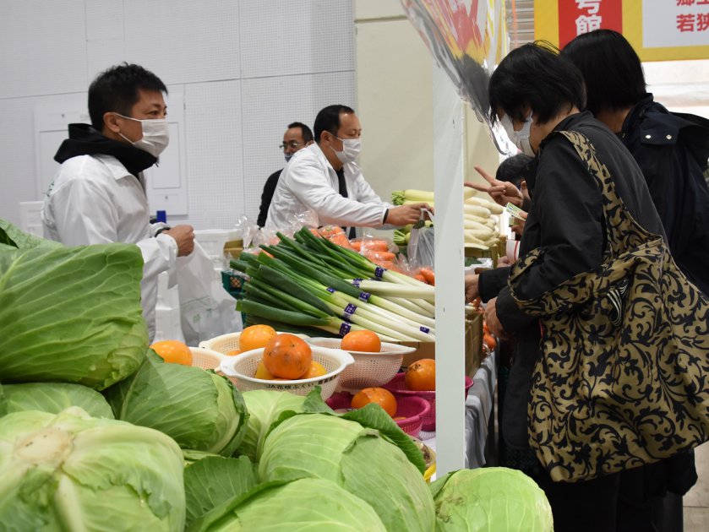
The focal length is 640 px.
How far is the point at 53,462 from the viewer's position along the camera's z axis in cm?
44

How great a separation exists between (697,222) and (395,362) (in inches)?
53.1

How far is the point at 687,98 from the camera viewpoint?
847 cm

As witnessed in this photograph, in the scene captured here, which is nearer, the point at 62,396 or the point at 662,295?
the point at 62,396

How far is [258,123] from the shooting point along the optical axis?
6719 millimetres

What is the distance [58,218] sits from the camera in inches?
104

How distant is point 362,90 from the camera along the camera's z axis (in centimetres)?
598

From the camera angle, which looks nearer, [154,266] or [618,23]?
[154,266]

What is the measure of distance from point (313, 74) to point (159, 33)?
178 centimetres

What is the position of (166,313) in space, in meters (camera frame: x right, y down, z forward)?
(-1.44, 0.37, 4.92)

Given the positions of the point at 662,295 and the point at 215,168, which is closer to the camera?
the point at 662,295

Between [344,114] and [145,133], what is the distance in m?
1.76

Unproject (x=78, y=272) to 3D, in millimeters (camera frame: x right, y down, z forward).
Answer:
(-283, 6, 658)

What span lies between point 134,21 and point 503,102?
6084 mm

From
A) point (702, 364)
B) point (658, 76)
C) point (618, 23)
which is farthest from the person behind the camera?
point (658, 76)

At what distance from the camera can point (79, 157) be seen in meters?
2.68

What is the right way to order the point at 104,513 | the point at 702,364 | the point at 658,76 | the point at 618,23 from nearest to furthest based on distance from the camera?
1. the point at 104,513
2. the point at 702,364
3. the point at 618,23
4. the point at 658,76

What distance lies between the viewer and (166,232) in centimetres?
305

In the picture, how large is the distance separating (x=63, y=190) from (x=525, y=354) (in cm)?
192

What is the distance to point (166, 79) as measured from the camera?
686 cm

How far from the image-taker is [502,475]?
83 cm

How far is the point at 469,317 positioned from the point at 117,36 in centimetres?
616

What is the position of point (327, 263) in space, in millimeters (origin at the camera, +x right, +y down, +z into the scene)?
(-103, -11, 2445)
